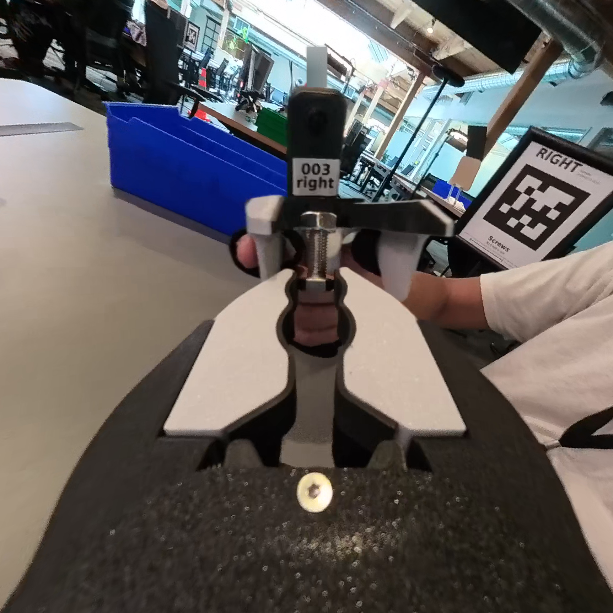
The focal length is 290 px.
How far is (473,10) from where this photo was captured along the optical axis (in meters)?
2.936

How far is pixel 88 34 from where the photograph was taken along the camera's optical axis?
250.7cm

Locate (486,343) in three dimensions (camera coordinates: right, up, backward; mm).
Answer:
(1655, -331, -2562)

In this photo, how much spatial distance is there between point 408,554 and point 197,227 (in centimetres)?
44.0

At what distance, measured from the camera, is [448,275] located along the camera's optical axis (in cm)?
256.6

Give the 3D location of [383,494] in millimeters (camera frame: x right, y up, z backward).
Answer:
(13, -32, -50)

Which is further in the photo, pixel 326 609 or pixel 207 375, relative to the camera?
pixel 207 375

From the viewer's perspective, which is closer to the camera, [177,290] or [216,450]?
[216,450]

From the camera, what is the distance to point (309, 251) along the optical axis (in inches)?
5.17

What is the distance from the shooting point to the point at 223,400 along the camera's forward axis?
0.071 meters

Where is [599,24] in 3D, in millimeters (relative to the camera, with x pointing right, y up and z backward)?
(2897, 2789, -2555)

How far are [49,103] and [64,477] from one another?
0.706 metres

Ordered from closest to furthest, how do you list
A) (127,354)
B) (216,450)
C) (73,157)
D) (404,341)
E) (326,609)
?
1. (326,609)
2. (216,450)
3. (404,341)
4. (127,354)
5. (73,157)

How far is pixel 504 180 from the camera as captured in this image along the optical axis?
68.5 cm

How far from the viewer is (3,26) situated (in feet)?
6.709

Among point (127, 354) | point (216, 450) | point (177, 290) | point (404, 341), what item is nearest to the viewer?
point (216, 450)

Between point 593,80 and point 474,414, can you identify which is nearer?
point 474,414

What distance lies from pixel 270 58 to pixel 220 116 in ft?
5.022

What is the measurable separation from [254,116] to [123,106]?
1.917m

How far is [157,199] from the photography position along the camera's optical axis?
41.3 cm

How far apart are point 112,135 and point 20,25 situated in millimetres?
3731

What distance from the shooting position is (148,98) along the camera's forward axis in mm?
1893

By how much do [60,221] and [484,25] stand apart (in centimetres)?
471.6
